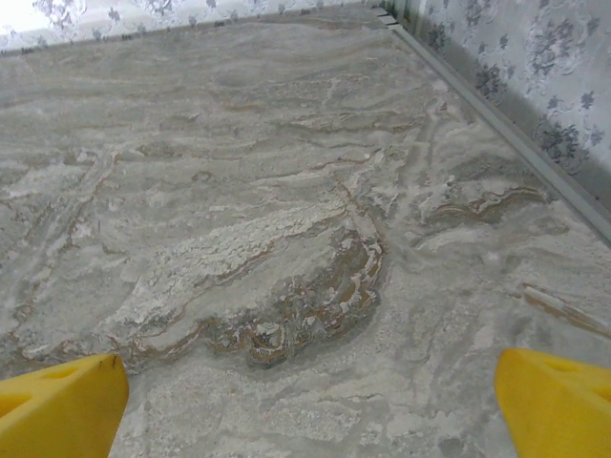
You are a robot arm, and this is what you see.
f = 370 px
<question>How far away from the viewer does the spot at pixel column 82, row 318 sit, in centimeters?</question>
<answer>Approximately 20cm.</answer>
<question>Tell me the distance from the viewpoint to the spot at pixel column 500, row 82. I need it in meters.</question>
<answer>Estimated at 0.40m.</answer>
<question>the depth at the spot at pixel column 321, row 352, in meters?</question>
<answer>Maybe 0.19m.</answer>
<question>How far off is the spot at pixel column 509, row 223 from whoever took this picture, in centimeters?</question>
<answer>It's roughly 24cm from the lens.</answer>
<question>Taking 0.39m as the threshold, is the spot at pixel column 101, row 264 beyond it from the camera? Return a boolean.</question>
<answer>False</answer>
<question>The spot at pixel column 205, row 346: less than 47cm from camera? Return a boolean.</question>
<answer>True</answer>
